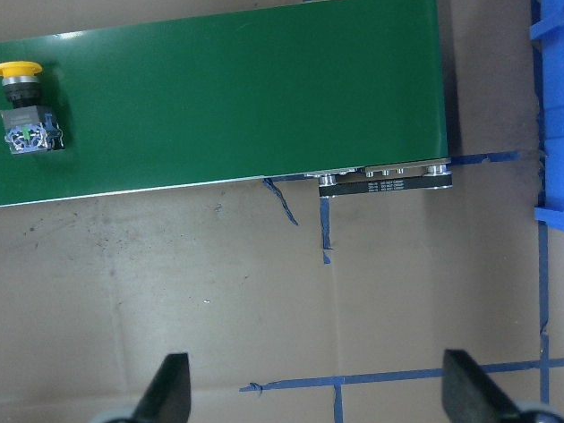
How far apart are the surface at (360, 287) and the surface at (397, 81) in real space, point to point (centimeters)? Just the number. 22.4
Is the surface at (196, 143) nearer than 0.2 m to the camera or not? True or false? false
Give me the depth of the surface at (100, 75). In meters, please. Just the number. 0.381
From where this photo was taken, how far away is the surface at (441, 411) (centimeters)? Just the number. 48.1
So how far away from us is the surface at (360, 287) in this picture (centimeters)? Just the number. 46.8
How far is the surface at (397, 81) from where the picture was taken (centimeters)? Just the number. 37.5
